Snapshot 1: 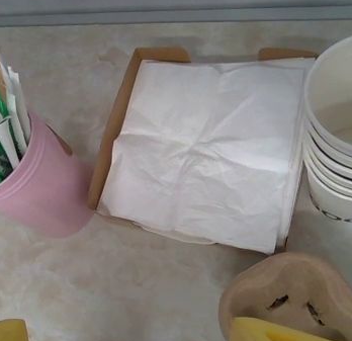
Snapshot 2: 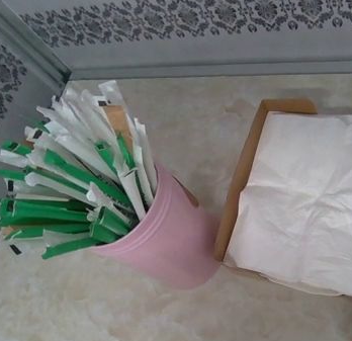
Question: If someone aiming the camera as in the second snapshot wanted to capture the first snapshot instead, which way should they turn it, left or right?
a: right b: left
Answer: a

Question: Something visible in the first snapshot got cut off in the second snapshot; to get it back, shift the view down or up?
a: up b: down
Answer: b

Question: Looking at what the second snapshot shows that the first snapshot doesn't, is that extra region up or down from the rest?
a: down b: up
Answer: b

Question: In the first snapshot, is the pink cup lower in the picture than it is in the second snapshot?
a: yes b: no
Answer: b

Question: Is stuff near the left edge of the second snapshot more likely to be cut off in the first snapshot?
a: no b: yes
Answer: b

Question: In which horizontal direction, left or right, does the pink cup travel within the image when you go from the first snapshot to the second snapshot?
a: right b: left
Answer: a

